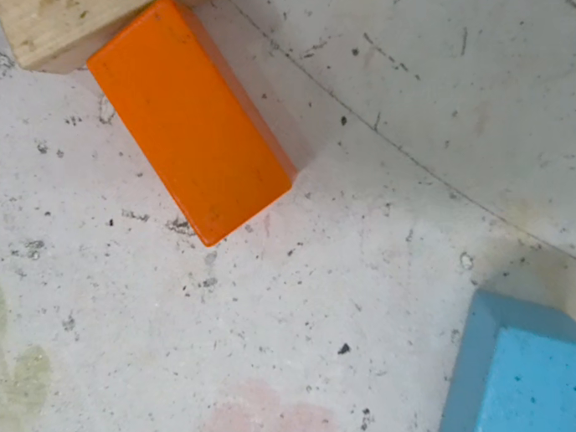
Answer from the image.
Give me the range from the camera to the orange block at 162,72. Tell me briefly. From the lens, the orange block at 162,72 is about 6.0 inches away.
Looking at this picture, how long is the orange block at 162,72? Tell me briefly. The longest measurement of the orange block at 162,72 is around 2.3 inches.
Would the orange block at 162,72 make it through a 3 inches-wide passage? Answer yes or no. yes
